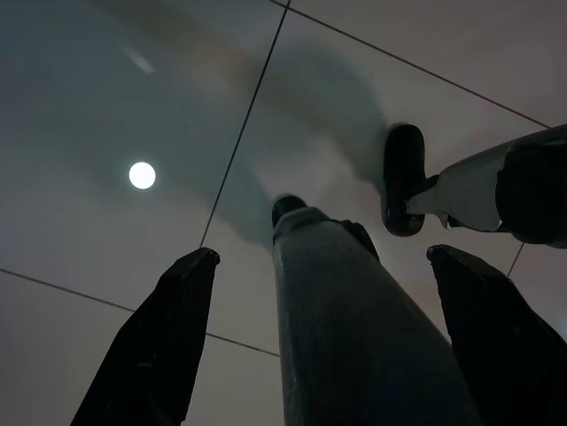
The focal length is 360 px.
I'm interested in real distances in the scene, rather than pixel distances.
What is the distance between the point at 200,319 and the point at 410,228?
593mm

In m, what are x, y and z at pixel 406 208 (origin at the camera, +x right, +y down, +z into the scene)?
(0.199, -0.008, 0.617)

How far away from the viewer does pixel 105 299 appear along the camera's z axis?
0.637 metres

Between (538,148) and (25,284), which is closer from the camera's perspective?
(538,148)

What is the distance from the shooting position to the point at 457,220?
17.45 inches

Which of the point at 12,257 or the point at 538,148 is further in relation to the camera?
the point at 12,257

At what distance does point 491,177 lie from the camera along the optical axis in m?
0.368

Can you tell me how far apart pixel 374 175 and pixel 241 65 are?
0.981ft

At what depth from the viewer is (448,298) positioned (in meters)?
0.101

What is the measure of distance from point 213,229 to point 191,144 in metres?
0.152

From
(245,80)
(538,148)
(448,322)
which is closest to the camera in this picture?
(448,322)

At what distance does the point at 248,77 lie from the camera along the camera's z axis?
594 mm

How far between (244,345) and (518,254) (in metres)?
0.565

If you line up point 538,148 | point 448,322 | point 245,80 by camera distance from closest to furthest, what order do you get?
point 448,322 → point 538,148 → point 245,80

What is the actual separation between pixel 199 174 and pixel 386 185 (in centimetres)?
33.2

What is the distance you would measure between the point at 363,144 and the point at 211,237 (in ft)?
1.044

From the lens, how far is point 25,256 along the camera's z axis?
1.997 feet

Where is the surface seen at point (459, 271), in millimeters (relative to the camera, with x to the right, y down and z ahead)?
(45, 16, 96)

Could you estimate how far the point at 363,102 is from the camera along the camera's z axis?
0.625 m

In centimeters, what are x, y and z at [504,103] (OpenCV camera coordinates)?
(39.3, -20.1, 65.7)

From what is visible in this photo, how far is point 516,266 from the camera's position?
0.705 metres

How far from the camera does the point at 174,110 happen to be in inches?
23.28
